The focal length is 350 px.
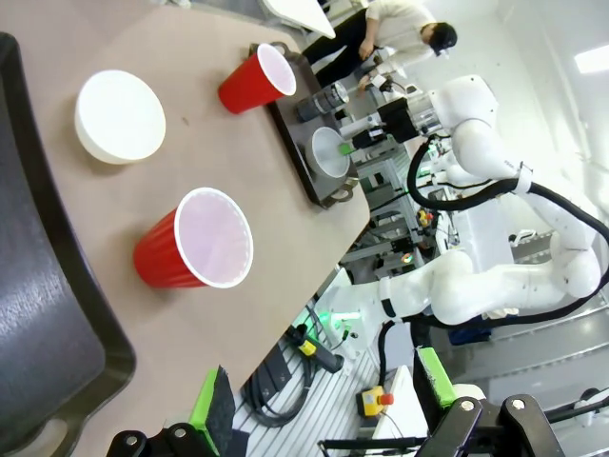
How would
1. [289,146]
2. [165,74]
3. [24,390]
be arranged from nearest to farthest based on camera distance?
[24,390], [165,74], [289,146]

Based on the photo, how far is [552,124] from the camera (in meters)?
2.905

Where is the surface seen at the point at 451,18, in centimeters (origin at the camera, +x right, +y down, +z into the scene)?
(160.9, -226.2, 284.3)

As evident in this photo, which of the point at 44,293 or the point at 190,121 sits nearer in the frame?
the point at 44,293

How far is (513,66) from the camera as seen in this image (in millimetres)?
2854

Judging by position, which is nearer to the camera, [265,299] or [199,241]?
[199,241]

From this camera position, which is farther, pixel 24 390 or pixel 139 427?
pixel 139 427

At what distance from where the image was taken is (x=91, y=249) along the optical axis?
0.321m

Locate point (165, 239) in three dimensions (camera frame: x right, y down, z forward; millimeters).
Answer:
(-124, 3, 308)

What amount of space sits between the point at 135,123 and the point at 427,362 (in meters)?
0.380

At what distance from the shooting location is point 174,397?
363mm

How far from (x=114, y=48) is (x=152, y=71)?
2.94 inches

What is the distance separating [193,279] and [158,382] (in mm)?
150

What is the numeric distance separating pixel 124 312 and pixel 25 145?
206 mm

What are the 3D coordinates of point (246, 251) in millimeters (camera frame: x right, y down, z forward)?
(-51, 16, 348)

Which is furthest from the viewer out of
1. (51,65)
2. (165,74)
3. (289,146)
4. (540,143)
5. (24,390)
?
(540,143)

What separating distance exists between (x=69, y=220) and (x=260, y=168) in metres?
0.394

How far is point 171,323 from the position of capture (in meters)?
0.395

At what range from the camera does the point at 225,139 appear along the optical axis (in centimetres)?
56.1

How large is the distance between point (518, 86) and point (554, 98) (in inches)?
17.27

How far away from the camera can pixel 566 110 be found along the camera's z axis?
2.715 meters

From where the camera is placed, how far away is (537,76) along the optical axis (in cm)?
276.1

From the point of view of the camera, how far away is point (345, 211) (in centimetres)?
89.4
